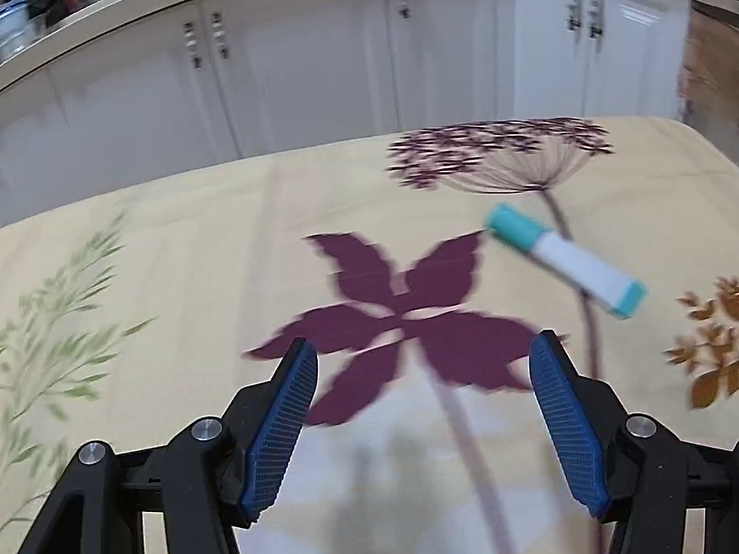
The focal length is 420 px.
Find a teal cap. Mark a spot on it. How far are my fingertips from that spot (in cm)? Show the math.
Where the fingertips would meet: at (421, 349), depth ~ 13.1 cm
Teal cap: at (506, 222), depth ~ 21.7 cm
Ahead = object depth - fingertip depth = 21.7 - 13.1 = 8.6 cm
Right of the fingertips ~ 4.4 cm
Down from the fingertips ~ -4.3 cm
Distance = sqrt(ahead**2 + right**2 + down**2) = sqrt(8.6**2 + 4.4**2 + (-4.3)**2) = 10.6 cm
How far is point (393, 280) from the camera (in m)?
0.208
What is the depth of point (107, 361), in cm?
17.3
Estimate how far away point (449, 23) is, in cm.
98.4
